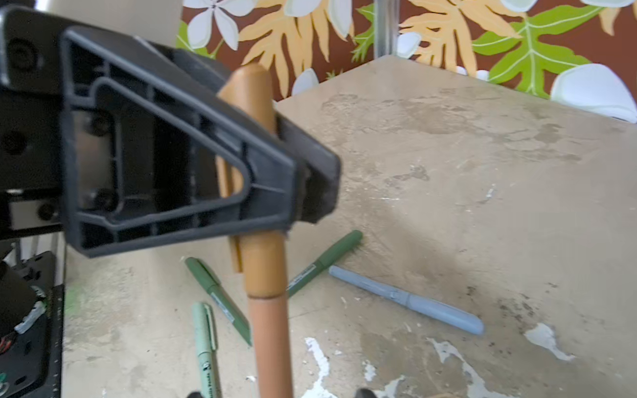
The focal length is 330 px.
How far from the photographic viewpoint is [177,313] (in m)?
0.324

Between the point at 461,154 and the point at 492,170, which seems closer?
the point at 492,170

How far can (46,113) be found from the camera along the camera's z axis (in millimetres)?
93

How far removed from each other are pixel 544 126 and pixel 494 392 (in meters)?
0.370

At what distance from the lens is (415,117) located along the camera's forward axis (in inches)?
21.90

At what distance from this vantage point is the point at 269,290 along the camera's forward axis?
0.088m

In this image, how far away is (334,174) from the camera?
87 mm

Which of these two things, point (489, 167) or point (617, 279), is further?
point (489, 167)

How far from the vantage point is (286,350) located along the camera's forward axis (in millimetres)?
90

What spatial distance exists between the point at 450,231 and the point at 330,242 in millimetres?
125

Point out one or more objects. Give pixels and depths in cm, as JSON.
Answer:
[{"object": "brown pen cap", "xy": [257, 255], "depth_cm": 8.7}, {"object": "light blue pen", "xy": [407, 299], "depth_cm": 29.9}]

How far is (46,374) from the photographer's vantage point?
284 millimetres

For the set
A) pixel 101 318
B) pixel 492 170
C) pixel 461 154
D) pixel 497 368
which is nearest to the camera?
pixel 497 368

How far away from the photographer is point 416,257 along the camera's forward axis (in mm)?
348

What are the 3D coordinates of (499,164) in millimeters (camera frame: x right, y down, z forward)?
(217, -37, 440)

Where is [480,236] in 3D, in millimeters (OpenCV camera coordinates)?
(162, 37, 359)

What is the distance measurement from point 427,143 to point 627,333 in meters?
0.288

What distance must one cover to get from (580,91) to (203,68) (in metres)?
0.606
